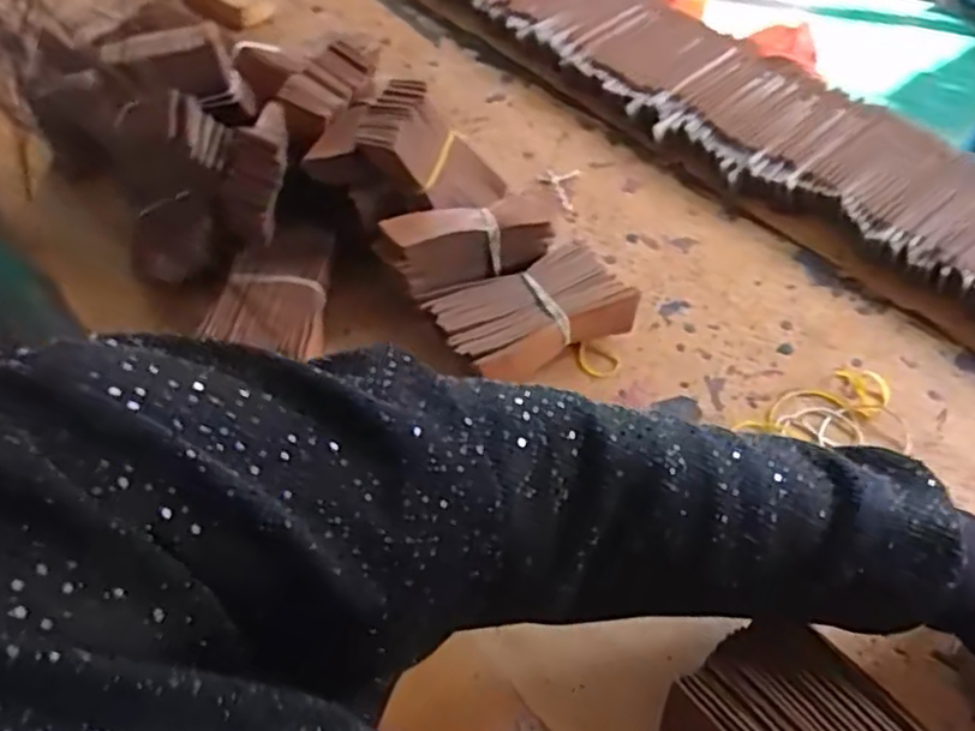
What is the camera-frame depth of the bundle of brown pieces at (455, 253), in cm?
55.8
